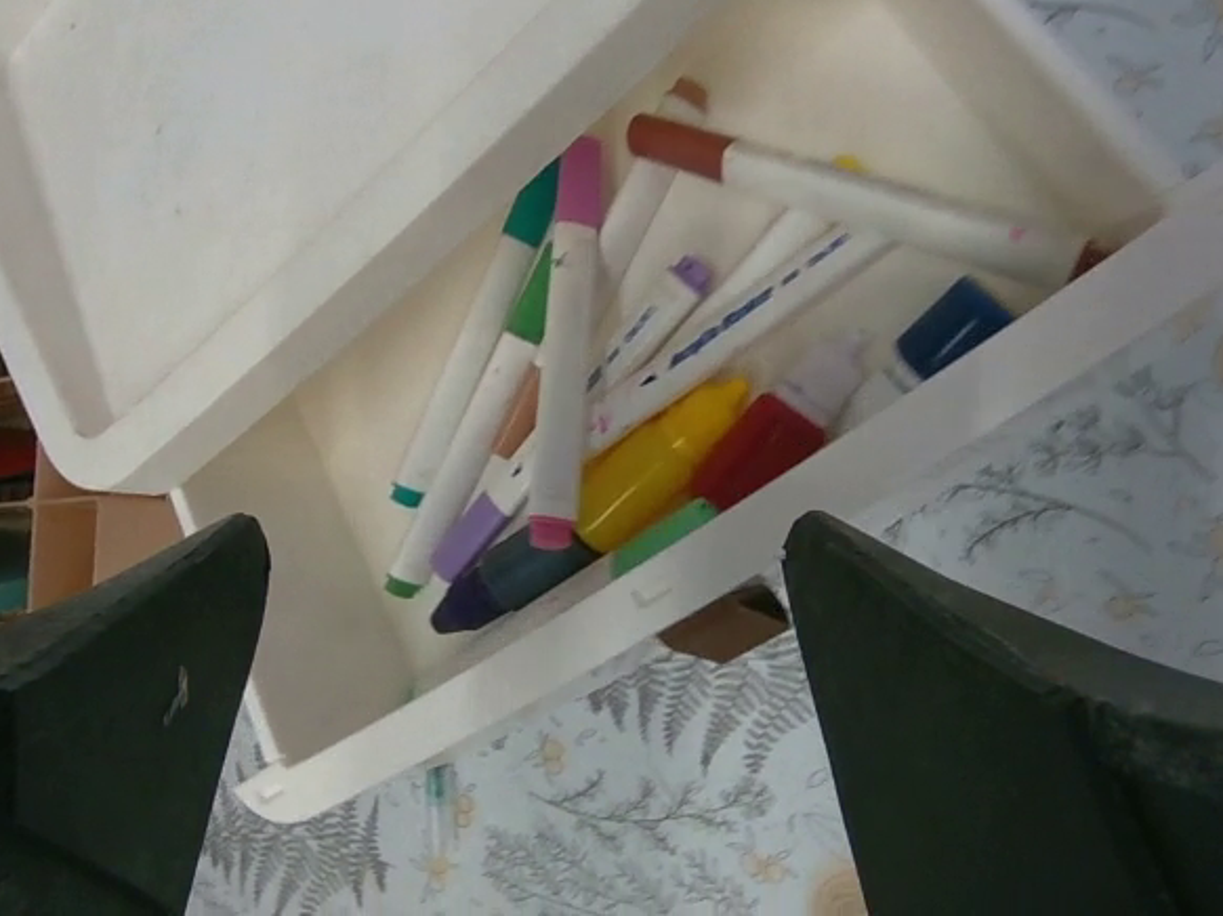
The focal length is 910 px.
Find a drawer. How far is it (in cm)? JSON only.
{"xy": [864, 53], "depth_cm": 24.1}
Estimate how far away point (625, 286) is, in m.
0.27
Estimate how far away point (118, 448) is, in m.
0.25
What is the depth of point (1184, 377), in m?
0.33
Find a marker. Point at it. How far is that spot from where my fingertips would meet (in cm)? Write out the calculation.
Where the fingertips would meet: pixel (524, 534), depth ≈ 14.9 cm
Marker: pixel (925, 221), depth ≈ 20.9 cm
Forward = object depth - fingertip depth = 20.9 - 14.9 = 6.0 cm
Right of the fingertips ≈ 9.2 cm
Down from the fingertips ≈ -6.5 cm
Total distance = √(forward² + right² + down²) = √(6.0² + 9.2² + (-6.5)²) = 12.8 cm
